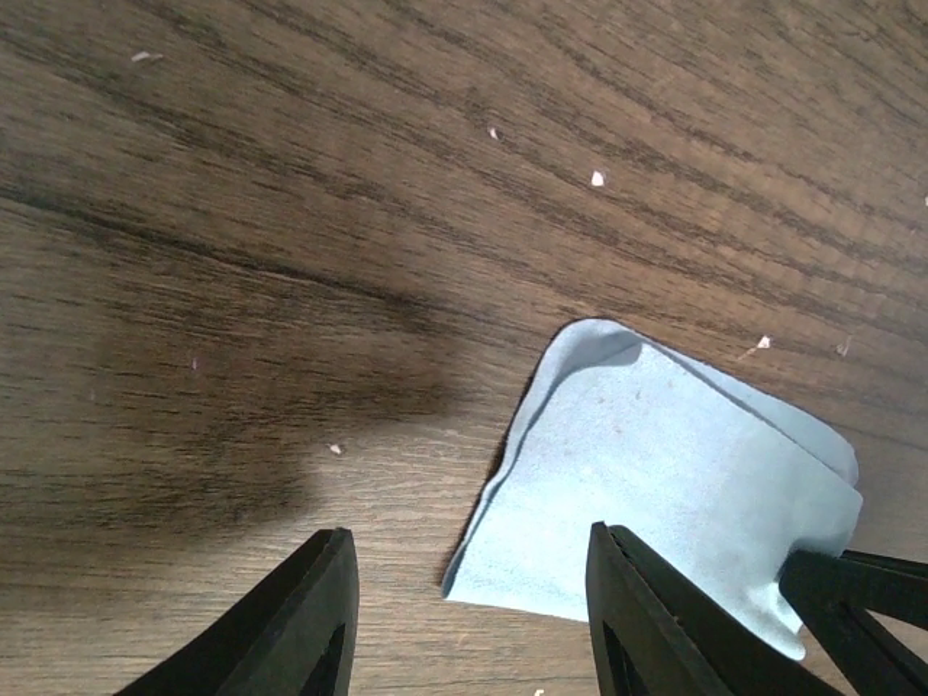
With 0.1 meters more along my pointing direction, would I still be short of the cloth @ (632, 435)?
No
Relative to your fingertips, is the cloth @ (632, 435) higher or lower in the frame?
Higher
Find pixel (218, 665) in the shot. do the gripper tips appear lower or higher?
Higher
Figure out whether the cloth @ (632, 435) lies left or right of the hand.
right
